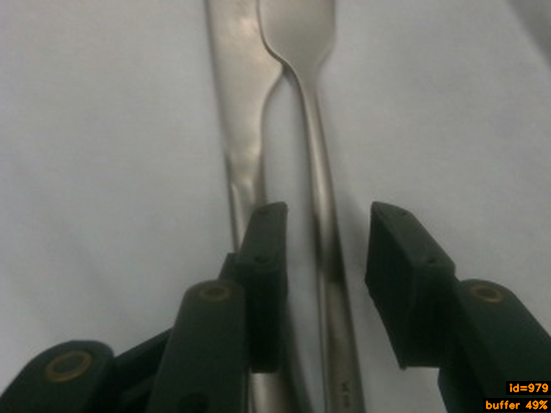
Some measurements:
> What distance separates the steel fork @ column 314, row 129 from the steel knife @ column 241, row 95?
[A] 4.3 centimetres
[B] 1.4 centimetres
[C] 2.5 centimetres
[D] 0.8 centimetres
C
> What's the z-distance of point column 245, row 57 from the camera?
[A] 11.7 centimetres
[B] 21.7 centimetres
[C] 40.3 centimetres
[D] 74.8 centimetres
A
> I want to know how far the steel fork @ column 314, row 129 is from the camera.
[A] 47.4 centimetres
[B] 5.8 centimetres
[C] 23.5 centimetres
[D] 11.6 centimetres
D
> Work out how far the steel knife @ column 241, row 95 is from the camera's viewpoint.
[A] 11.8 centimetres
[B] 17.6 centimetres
A
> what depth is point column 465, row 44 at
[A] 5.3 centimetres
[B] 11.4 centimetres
B
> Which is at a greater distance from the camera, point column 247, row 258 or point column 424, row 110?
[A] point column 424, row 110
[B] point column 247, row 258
A
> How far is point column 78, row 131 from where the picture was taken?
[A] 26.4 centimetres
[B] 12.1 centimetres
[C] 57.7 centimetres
B
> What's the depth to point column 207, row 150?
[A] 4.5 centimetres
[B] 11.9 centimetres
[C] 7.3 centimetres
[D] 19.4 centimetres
B
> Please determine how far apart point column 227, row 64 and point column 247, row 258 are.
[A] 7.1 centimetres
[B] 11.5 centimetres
A
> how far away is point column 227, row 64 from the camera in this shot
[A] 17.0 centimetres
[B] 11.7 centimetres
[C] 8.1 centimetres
B
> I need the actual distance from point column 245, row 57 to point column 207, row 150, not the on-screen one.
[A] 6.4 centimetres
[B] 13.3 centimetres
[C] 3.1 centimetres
C
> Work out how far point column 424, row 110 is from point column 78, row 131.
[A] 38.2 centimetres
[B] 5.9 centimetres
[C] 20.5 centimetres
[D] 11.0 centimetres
D
